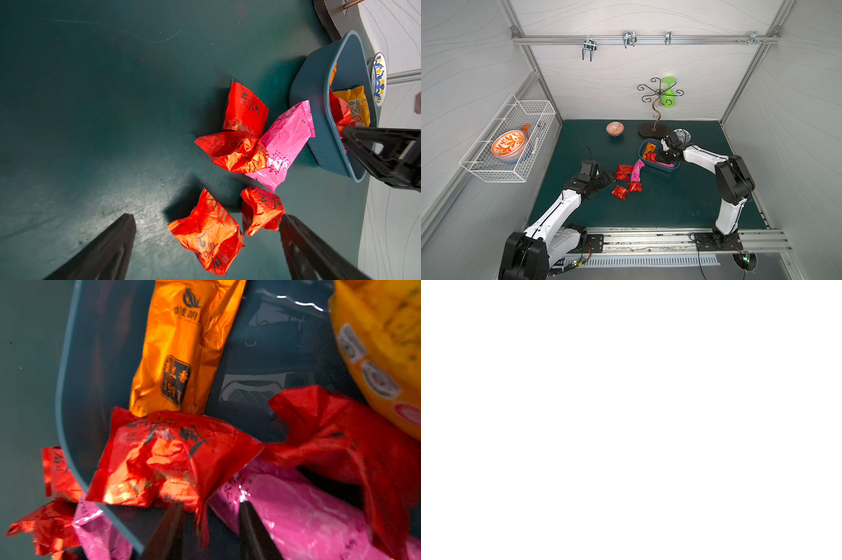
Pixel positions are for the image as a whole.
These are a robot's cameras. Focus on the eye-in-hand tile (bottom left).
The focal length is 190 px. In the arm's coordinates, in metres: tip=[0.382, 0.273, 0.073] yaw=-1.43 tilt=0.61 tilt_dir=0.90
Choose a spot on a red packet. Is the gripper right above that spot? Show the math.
Red packet: pixel (171, 458)
Going straight down, the gripper lands at: (201, 517)
Offset right in the picture ≈ -0.012 m
Offset up in the picture ≈ 0.029 m
Picture right, in the arm's axes = (cos(yaw), sin(yaw)) = (cos(-1.43), sin(-1.43)) = (0.140, -0.990)
Picture up, in the arm's axes = (-sin(yaw), cos(yaw)) = (0.990, 0.140)
Move = offset right × picture right + offset up × picture up = -0.012 × (0.140, -0.990) + 0.029 × (0.990, 0.140) = (0.027, 0.016) m
New position = tip + move = (0.382, 0.273) + (0.027, 0.016) = (0.409, 0.289) m
Distance to move = √(0.027² + 0.016²) = 0.031 m
Lined up (within 0.02 m)? 0.031 ≥ 0.02, so no
